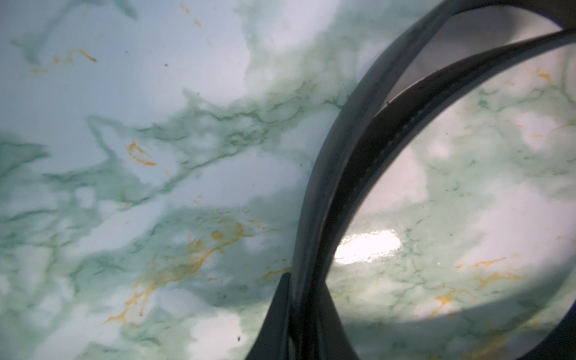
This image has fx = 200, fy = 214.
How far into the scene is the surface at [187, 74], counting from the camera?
About 0.081 metres.

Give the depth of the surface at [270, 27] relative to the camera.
About 0.082 metres.

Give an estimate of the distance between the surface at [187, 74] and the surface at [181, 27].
About 0.016 metres.

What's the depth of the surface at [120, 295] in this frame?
About 0.092 metres.

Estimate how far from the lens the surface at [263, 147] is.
About 0.089 metres.

